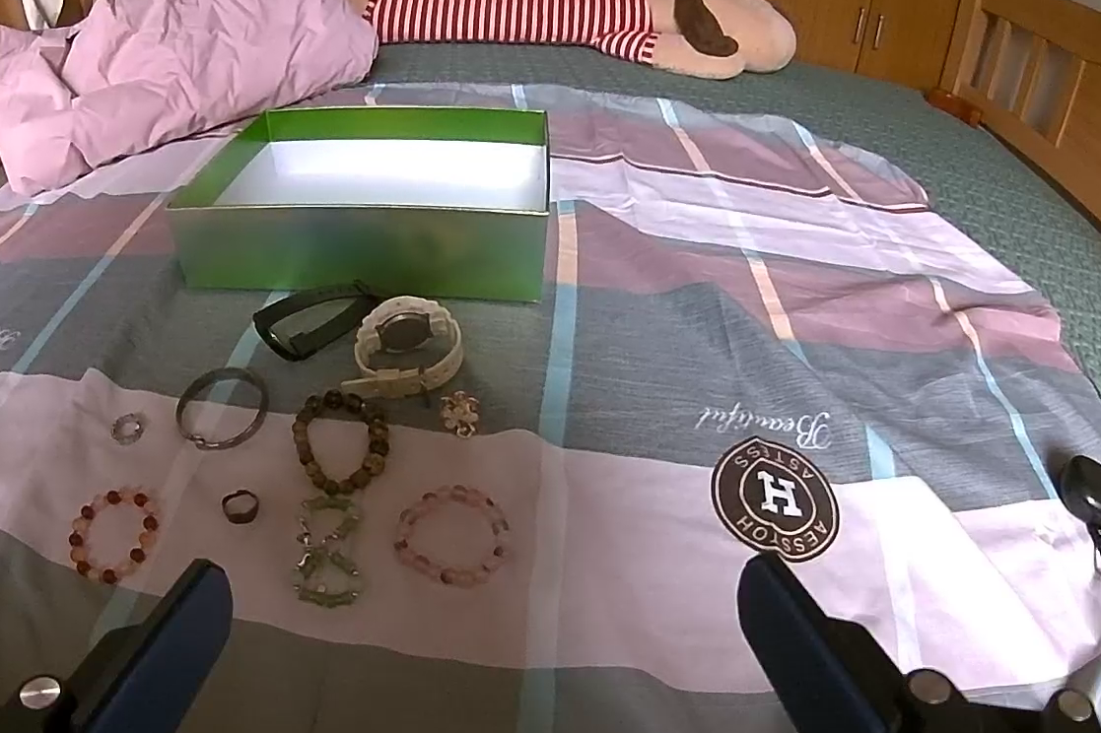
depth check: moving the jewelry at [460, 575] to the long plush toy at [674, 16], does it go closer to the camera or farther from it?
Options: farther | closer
farther
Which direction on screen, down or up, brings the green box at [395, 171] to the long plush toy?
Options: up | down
up
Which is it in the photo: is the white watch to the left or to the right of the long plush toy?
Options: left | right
left
